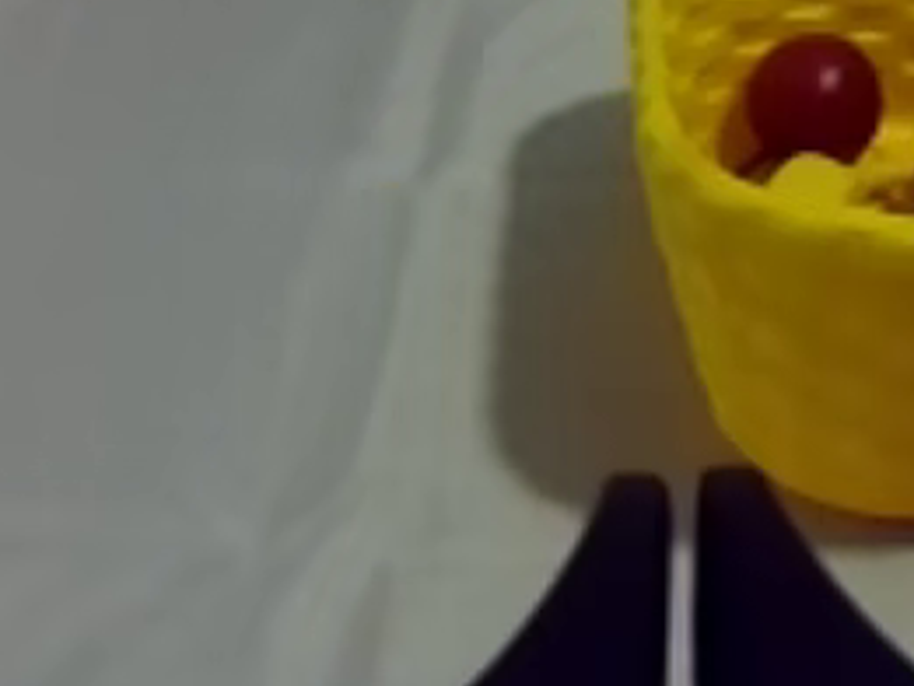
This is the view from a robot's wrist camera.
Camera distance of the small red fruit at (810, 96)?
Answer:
~46.4 cm
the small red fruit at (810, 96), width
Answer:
~4.6 cm
